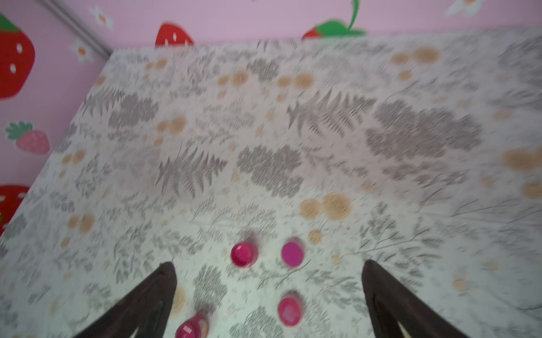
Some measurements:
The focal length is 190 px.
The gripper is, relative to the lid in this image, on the left.
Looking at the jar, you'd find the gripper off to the right in this shot.
